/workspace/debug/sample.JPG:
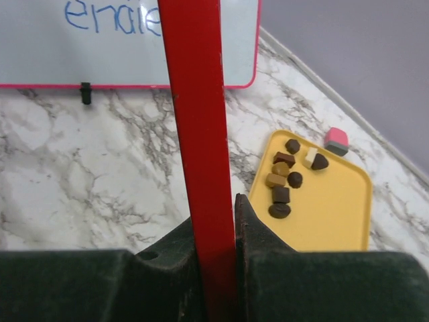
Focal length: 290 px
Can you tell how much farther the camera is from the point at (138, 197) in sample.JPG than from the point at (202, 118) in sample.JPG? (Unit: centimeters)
About 35.3 centimetres.
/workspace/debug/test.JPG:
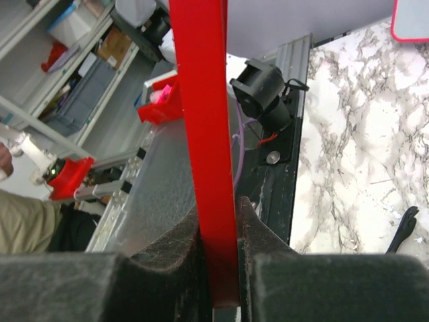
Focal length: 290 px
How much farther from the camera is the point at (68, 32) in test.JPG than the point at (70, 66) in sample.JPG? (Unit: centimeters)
165.5 centimetres.
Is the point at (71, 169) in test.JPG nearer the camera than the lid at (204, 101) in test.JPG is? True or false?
False.
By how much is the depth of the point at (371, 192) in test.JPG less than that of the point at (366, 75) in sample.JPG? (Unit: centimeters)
19.5 centimetres.
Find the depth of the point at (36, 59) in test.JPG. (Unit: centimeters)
About 203.2 centimetres.
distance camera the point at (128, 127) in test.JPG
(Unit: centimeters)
About 253.3 centimetres.
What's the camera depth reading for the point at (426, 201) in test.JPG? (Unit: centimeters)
About 35.3 centimetres.
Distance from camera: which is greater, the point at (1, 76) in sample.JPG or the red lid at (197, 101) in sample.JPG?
The point at (1, 76) in sample.JPG.
